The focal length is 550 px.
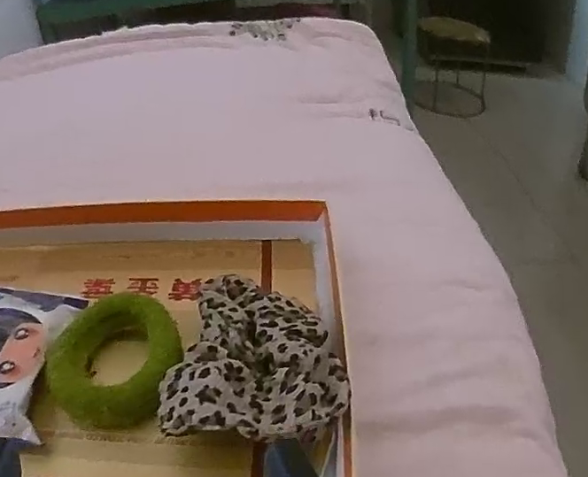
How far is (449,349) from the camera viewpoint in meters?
0.295

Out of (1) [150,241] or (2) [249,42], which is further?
(2) [249,42]

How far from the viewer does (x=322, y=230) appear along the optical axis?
344mm

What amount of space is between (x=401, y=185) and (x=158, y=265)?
7.97 inches

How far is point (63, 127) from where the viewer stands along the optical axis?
0.508m

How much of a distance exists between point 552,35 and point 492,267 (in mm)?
2262

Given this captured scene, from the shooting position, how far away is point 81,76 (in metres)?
0.608

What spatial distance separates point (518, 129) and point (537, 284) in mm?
785

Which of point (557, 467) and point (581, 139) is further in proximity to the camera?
point (581, 139)

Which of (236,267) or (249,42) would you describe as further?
(249,42)

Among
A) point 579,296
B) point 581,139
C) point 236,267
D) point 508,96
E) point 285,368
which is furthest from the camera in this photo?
point 508,96

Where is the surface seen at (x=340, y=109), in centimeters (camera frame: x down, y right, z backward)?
(-12.6, 4.9, -52.9)

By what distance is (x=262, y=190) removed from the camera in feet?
1.356

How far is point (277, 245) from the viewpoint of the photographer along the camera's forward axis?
35.2 centimetres

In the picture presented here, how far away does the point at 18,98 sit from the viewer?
580mm

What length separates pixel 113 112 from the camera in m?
0.528

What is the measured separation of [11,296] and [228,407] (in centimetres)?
15.8

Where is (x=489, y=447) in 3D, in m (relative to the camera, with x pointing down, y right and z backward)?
(0.097, 0.102, -0.246)

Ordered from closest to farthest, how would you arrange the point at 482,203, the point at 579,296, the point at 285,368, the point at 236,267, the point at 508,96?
the point at 285,368
the point at 236,267
the point at 579,296
the point at 482,203
the point at 508,96

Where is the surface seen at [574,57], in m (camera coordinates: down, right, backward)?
(-0.822, 1.301, -2.136)

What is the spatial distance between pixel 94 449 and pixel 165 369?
0.052m

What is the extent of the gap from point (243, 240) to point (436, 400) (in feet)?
0.519

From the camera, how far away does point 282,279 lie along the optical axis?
1.082 ft
